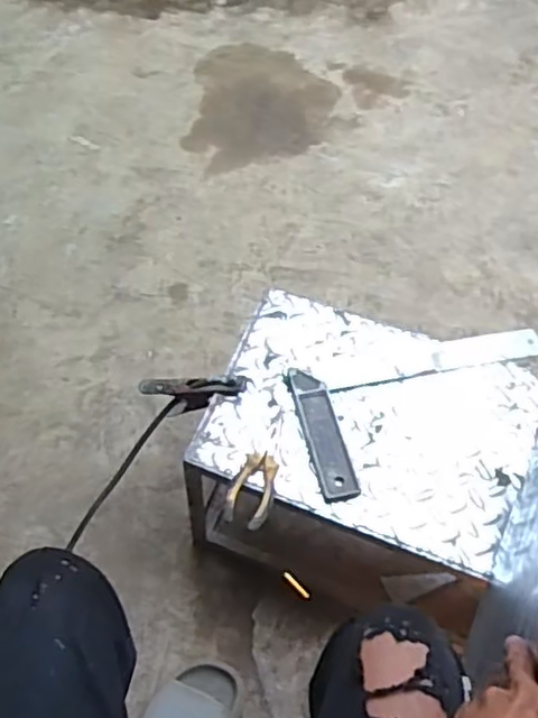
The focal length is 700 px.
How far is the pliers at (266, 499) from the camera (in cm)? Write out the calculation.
Edge pixels: (272, 456), (247, 528)
Real size across the line of sight ≈ 9.1 cm
Size in pixels = √((272 − 247)² + (528 − 456)²) = 76 px
Depth = focal length × real size / size in pixels = 700 × 9.1 / 76 = 83.8 cm
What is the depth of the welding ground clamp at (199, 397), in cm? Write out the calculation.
Edge pixels: (138, 391), (246, 388)
Real size across the line of sight ≈ 14.7 cm
Size in pixels = √((246 − 138)² + (391 − 388)²) = 108 px
Depth = focal length × real size / size in pixels = 700 × 14.7 / 108 = 95.3 cm
